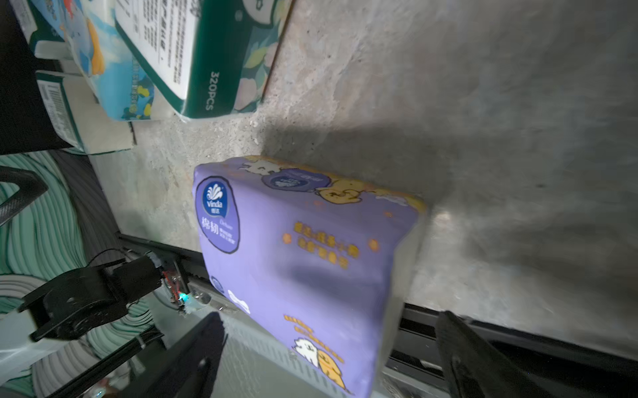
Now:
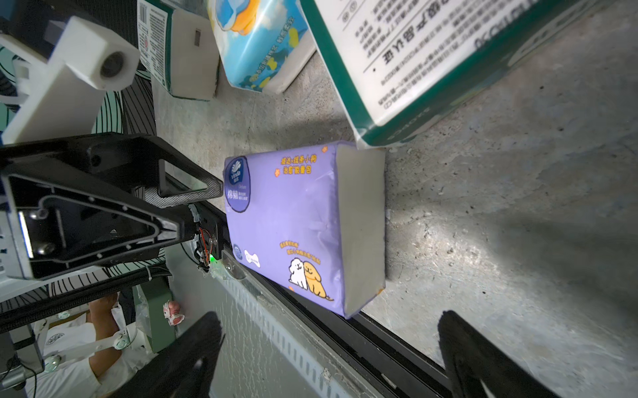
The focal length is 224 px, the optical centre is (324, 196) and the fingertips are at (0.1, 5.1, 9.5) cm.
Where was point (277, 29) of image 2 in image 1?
[127, 60]
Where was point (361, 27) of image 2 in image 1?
[144, 31]
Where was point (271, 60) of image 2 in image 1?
[140, 88]
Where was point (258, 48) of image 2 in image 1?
[119, 81]
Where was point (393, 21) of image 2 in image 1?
[154, 18]
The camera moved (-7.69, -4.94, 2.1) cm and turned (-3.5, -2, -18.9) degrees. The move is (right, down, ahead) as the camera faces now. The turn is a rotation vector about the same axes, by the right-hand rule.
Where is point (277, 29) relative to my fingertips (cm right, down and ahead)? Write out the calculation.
Same point in image 1: (127, 60)
Lens distortion: small
With the camera's turn undone = (127, 60) rotated by (3.5, 2, 18.9) degrees = (189, -13)
Disparity in x = 189 − 277 = -88 px
Pixels from centre = 189 − 324 = -135 px
Depth = (focal length × move right − pixels from centre × move ahead) / disparity = (224 × (-7.69) − (-135) × 2.1) / (-88) = (-1722.56 − (-283.5)) / (-88) = -1439.06 / (-88) = 16.4 cm
Right of the camera ≈ -3.5 cm
Down from the camera ≈ -11.5 cm
Offset = (right, down, depth) − fingertips = (-3.5, -11.5, 16.4) − (0.1, 5.1, 9.5) = (-3.6, -16.6, 6.9) cm
Is that point where the fingertips would close? no
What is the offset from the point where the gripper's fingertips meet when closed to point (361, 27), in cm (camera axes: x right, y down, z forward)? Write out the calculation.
Same point in image 1: (144, 31)
Lens distortion: small
With the camera's turn undone = (144, 31) rotated by (3.5, 2, 18.9) degrees = (213, -38)
Disparity in x = 213 − 361 = -148 px
Pixels from centre = 213 − 324 = -111 px
Depth = (focal length × move right − pixels from centre × move ahead) / disparity = (224 × (-7.69) − (-111) × 2.1) / (-148) = (-1722.56 − (-233.1)) / (-148) = -1489.46 / (-148) = 10.1 cm
Right of the camera ≈ 1.6 cm
Down from the camera ≈ -7.1 cm
Offset = (right, down, depth) − fingertips = (1.6, -7.1, 10.1) − (0.1, 5.1, 9.5) = (1.5, -12.2, 0.6) cm
Is that point where the fingertips would close? no
